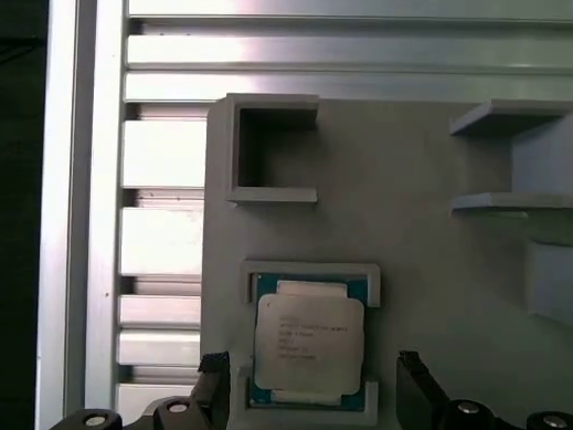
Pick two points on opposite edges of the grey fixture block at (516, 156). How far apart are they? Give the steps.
Real size ≈ 3.9 cm
Edges: (516, 100), (517, 209)
Apparent size = √((517 - 516)² + (209 - 100)²) = 109 px
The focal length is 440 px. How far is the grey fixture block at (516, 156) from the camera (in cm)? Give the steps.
Depth = focal length × real size / apparent size = 440 × 3.9 / 109 = 15.7 cm
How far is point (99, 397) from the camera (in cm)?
19.7
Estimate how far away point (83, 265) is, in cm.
20.1
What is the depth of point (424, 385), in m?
0.127
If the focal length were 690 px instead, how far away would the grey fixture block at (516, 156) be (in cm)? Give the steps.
Depth = focal length × real size / apparent size = 690 × 3.9 / 109 = 24.7 cm
